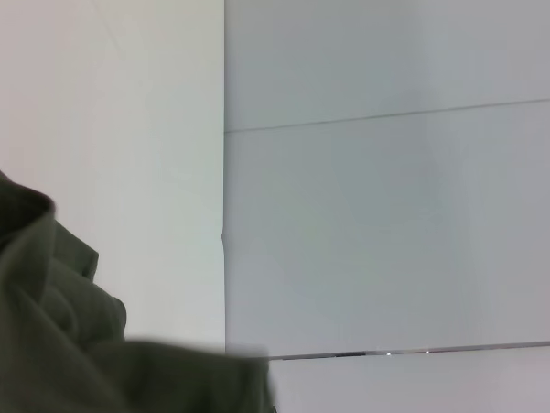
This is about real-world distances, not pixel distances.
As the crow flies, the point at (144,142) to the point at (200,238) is 8.7 inches.
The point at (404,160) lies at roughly 34.1 inches from the camera.
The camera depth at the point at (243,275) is 32.5 inches.
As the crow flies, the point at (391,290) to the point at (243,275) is 8.4 inches.
